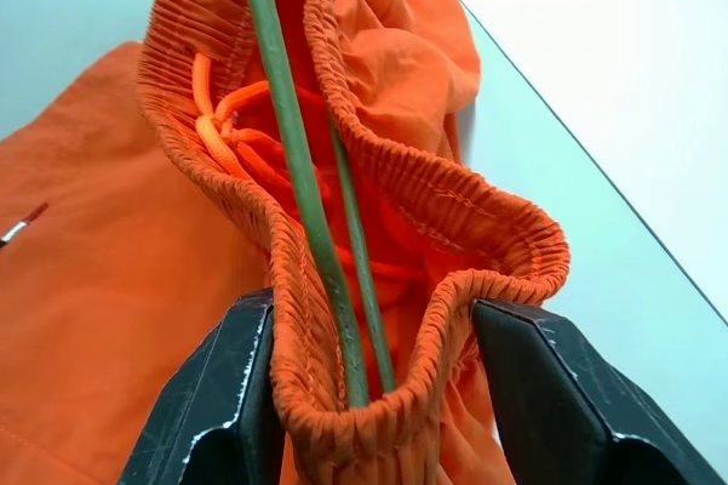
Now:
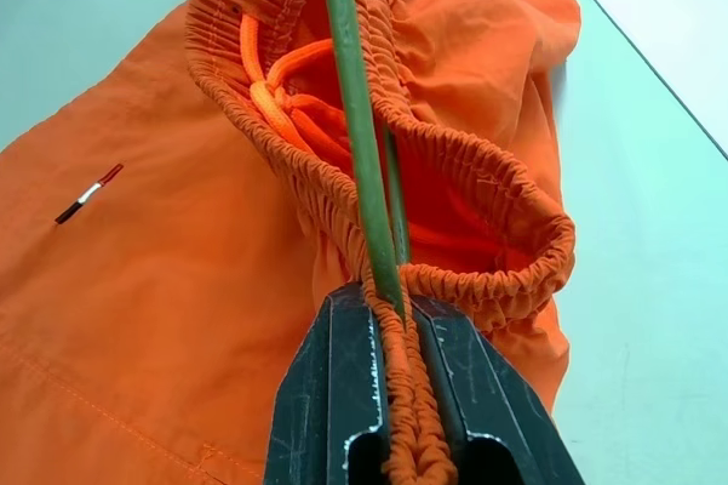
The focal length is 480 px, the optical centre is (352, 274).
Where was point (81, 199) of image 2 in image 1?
[5, 237]
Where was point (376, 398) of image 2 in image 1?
moved
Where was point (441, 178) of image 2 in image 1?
moved
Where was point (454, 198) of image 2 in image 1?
moved
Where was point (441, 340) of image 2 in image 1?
on the gripper
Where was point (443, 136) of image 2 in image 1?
moved
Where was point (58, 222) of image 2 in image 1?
out of view
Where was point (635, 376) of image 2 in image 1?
hidden
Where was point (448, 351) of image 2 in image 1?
on the gripper
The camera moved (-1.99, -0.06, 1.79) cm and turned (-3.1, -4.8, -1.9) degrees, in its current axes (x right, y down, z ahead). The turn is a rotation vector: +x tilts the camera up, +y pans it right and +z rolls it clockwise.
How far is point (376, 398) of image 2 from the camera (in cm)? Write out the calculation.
Same point in image 1: it moved, so can't triangulate
Depth by eye ~ 6.0 cm
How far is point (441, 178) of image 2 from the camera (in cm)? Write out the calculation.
Same point in image 1: it moved, so can't triangulate
Depth by eye ~ 11.3 cm
